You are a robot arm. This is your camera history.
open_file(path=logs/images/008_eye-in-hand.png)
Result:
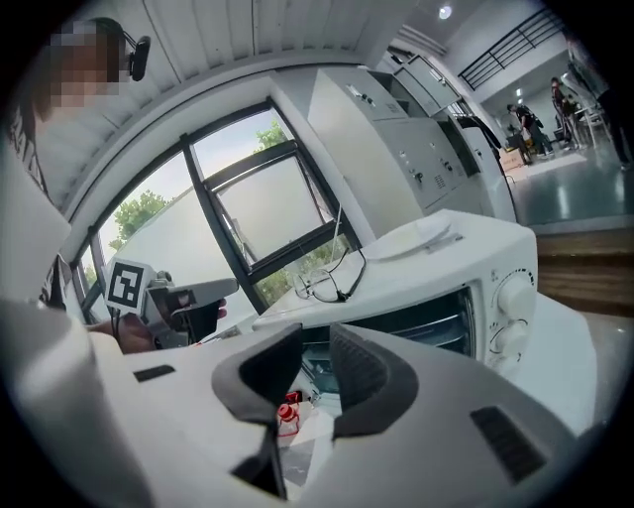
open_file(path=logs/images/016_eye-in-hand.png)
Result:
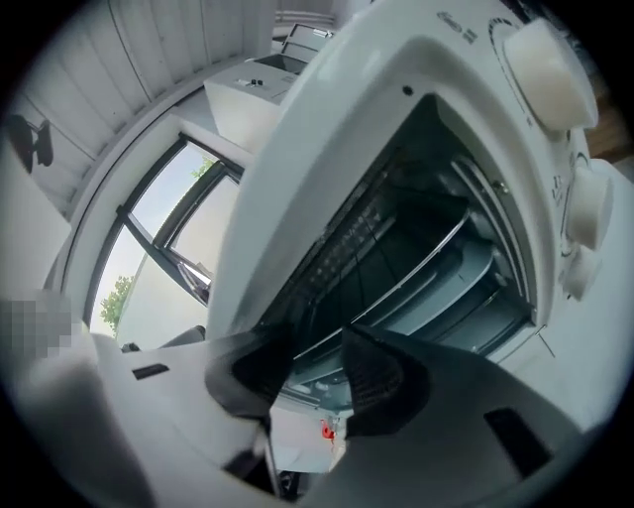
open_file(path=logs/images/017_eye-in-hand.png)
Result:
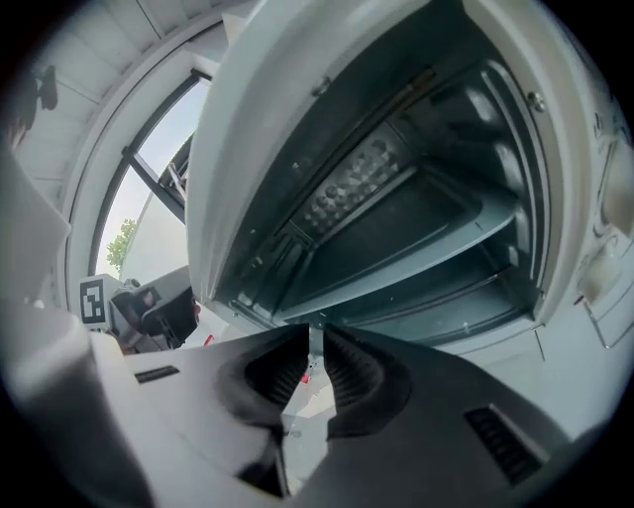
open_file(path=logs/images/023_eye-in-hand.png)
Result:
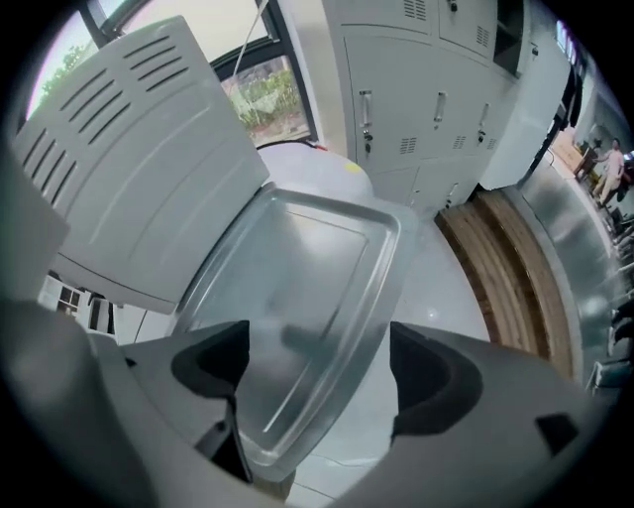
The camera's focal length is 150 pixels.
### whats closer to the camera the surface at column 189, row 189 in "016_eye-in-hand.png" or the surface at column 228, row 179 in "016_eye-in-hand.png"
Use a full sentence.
Of the surface at column 189, row 189 in "016_eye-in-hand.png" and the surface at column 228, row 179 in "016_eye-in-hand.png", nearest the camera position is the surface at column 189, row 189 in "016_eye-in-hand.png".

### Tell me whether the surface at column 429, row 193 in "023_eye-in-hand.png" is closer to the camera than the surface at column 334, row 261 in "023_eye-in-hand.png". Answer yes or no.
no

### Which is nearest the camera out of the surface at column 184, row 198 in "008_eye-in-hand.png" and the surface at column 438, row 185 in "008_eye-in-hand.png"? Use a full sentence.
In the depth comparison of the surface at column 184, row 198 in "008_eye-in-hand.png" and the surface at column 438, row 185 in "008_eye-in-hand.png", the closer one is the surface at column 438, row 185 in "008_eye-in-hand.png".

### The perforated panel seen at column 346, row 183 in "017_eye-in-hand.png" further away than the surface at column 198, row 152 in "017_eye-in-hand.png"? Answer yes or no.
yes

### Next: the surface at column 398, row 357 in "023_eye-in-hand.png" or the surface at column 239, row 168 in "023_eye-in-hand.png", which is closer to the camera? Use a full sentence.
In the depth comparison of the surface at column 398, row 357 in "023_eye-in-hand.png" and the surface at column 239, row 168 in "023_eye-in-hand.png", the closer one is the surface at column 398, row 357 in "023_eye-in-hand.png".

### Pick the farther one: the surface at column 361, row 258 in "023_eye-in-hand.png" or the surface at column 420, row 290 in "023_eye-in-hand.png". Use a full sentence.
In terms of distance to the camera, between the surface at column 361, row 258 in "023_eye-in-hand.png" and the surface at column 420, row 290 in "023_eye-in-hand.png" the larger belongs to the surface at column 420, row 290 in "023_eye-in-hand.png".

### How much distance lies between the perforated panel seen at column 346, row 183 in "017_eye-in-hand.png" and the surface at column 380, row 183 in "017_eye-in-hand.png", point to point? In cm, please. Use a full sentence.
Measured in 3D, the distance from the perforated panel seen at column 346, row 183 in "017_eye-in-hand.png" to the surface at column 380, row 183 in "017_eye-in-hand.png" is 6.3 centimetres.

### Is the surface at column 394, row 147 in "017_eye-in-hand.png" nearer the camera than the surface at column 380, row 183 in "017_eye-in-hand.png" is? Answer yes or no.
yes

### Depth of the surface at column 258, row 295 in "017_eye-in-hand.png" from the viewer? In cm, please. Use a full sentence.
The surface at column 258, row 295 in "017_eye-in-hand.png" sits 23.8 centimetres from the camera.

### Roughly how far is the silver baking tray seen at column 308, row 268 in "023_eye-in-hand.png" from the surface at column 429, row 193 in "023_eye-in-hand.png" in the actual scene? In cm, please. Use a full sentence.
In the real scene, the silver baking tray seen at column 308, row 268 in "023_eye-in-hand.png" and the surface at column 429, row 193 in "023_eye-in-hand.png" are separated by 85.2 centimetres, point to point.

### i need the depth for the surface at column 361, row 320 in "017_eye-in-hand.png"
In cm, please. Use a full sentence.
The surface at column 361, row 320 in "017_eye-in-hand.png" appears at a camera distance of 23.9 centimetres.

